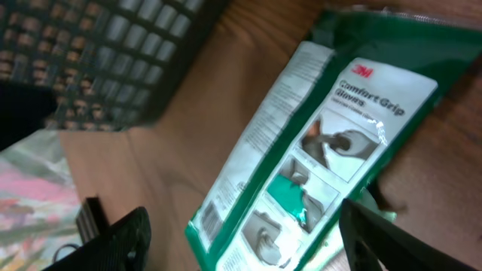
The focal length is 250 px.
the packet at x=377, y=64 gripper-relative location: 4 in to the right / 2 in up / 4 in forward
